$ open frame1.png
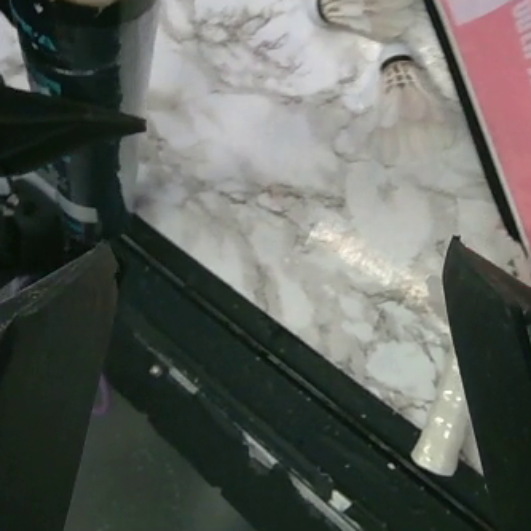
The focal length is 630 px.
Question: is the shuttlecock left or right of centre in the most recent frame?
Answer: Right

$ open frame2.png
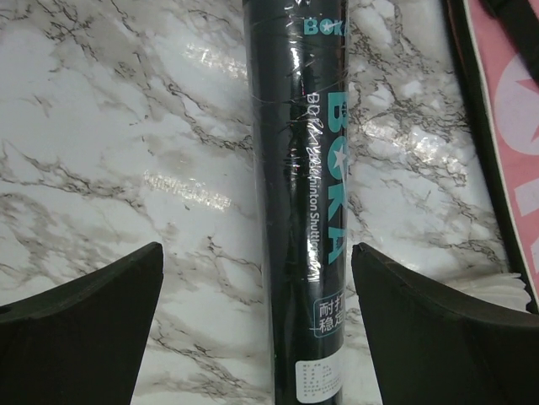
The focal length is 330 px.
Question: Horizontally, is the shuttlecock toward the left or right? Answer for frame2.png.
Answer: Right

